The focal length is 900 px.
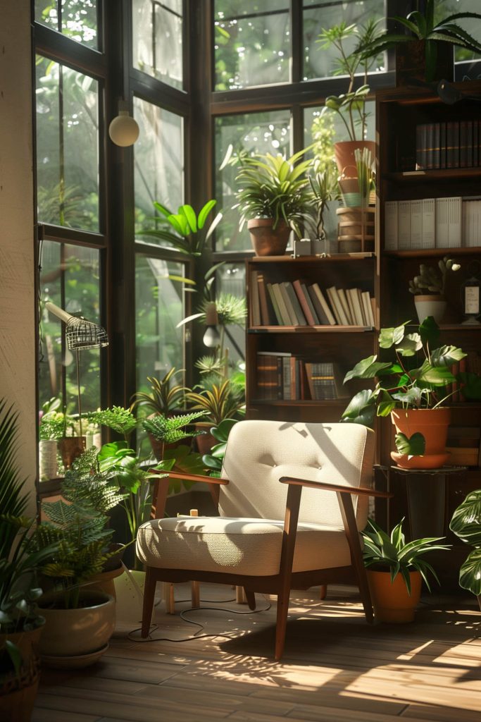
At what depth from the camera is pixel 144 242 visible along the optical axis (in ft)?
18.3

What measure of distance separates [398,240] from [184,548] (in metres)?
2.22

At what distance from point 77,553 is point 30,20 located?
2209 mm

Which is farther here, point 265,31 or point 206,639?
point 265,31

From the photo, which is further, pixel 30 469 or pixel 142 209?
pixel 142 209

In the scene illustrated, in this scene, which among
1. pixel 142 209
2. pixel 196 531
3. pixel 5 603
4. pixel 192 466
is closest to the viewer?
pixel 5 603

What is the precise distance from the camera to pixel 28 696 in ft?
9.40

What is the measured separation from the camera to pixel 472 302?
4.78 metres

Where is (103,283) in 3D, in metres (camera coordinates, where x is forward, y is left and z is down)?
(5.20, 0.79, -0.45)

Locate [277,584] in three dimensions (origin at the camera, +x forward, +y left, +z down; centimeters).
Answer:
(362, -15, 90)

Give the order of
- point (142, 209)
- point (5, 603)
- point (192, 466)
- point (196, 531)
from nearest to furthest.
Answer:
point (5, 603) < point (196, 531) < point (192, 466) < point (142, 209)

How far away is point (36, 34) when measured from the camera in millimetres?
4602

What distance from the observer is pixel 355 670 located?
343 cm

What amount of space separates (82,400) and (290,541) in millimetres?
1812

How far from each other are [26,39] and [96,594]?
2316 millimetres

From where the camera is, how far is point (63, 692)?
3.22 meters

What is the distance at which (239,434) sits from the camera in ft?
14.4

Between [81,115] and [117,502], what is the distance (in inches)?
91.7

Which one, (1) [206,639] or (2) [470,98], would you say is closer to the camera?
(1) [206,639]

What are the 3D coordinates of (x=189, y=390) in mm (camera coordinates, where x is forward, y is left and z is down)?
(5863, 331, 195)

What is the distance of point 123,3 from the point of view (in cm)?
520

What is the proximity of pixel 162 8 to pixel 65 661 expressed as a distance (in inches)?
164

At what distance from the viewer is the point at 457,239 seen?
4.88 meters
